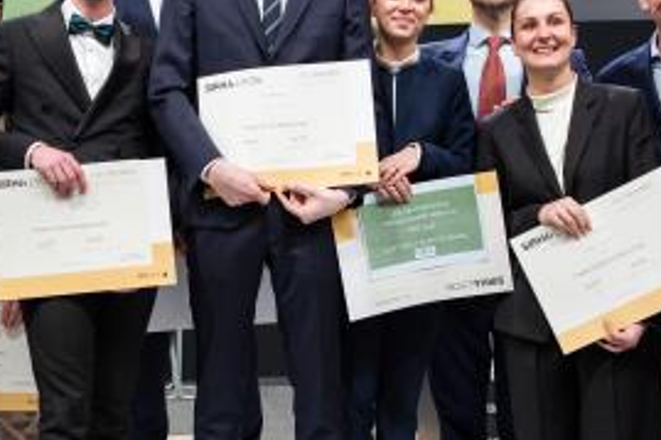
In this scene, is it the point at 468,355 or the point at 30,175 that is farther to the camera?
the point at 468,355

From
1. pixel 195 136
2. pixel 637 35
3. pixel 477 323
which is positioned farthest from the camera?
pixel 637 35

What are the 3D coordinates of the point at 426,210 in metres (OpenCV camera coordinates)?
(0.21, -0.02, 2.61)

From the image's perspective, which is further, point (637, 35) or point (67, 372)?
point (637, 35)

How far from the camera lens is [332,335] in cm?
256

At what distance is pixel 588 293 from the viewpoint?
2474 mm

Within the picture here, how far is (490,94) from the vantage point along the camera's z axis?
305 centimetres

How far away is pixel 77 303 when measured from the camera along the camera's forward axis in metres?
2.49

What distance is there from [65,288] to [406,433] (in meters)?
0.91

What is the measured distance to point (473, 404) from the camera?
303 cm

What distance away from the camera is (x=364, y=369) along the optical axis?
2.78 meters

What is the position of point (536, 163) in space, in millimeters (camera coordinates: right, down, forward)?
(434, -118, 2571)

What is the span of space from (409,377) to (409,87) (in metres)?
0.67

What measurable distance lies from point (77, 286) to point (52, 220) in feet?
0.48

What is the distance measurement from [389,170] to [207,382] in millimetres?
591

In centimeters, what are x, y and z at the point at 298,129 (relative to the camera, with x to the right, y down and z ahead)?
(-6, -18, 242)

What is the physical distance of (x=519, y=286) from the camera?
8.47ft

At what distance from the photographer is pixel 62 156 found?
2423 millimetres

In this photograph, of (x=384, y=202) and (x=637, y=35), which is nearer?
(x=384, y=202)

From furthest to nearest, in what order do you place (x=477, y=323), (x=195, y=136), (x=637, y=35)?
1. (x=637, y=35)
2. (x=477, y=323)
3. (x=195, y=136)

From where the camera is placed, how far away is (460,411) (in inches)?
119

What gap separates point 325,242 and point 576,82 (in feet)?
2.06

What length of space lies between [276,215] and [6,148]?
1.89 ft
